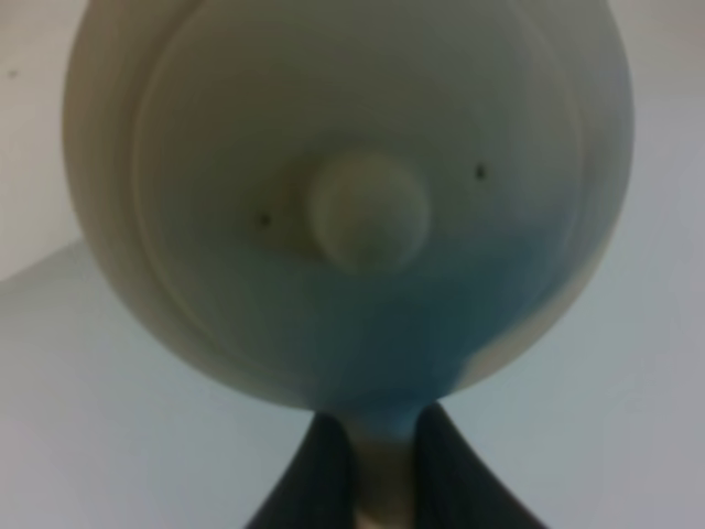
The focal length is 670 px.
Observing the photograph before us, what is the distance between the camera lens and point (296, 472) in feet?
0.306

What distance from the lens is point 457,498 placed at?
85 millimetres

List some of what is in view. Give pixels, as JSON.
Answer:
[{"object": "brown teapot", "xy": [353, 209]}]

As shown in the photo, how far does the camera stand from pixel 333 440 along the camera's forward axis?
0.101m

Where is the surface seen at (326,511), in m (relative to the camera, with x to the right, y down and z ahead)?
(-0.004, 0.030, 0.084)

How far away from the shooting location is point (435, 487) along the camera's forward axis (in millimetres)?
90

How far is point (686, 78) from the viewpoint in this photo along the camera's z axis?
0.206 meters

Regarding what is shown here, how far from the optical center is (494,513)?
3.19 inches

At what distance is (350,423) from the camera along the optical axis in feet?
0.355

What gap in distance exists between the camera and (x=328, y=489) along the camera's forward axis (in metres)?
0.088

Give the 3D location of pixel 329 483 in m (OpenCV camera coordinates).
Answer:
(-0.003, 0.029, 0.089)
